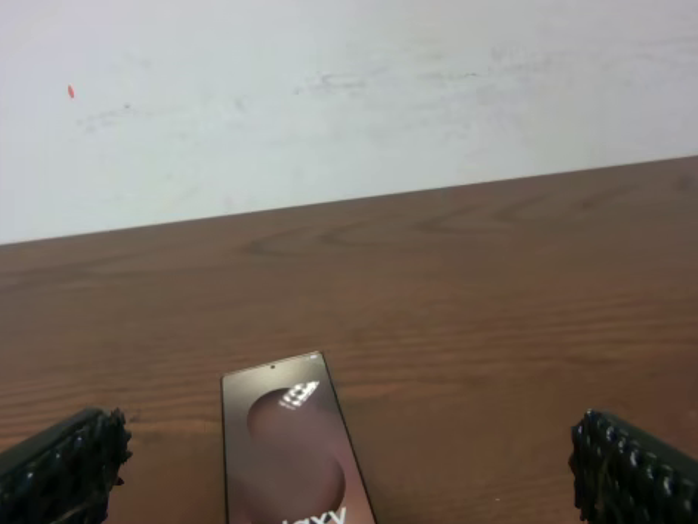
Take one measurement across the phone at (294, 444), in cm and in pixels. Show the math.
Real span ~ 7.6 cm
Opposite edges: (225, 447), (349, 442)
Span in pixels = sqrt((349 - 225)**2 + (447 - 442)**2) = 124 px
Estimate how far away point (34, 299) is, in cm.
47.4
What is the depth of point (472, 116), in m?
0.60
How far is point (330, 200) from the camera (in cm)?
63.0
